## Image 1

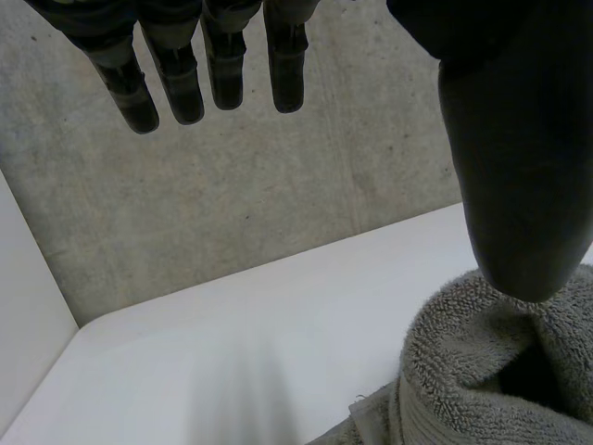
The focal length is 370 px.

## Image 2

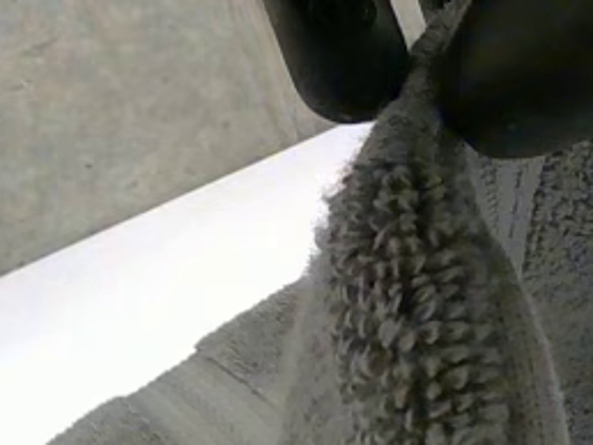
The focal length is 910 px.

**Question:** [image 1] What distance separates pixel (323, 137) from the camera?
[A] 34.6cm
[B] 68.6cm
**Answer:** B

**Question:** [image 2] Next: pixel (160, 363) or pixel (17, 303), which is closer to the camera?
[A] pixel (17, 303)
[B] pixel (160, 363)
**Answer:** B

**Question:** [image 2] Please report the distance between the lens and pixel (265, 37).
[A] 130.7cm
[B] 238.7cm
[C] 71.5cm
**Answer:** C

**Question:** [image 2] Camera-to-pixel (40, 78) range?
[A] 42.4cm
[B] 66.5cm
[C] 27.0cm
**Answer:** B

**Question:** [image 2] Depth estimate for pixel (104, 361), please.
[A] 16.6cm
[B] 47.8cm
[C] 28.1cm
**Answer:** B

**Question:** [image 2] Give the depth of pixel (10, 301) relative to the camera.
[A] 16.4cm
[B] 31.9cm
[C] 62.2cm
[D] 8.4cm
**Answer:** C

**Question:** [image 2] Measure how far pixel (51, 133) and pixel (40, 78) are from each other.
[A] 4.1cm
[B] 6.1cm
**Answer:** A

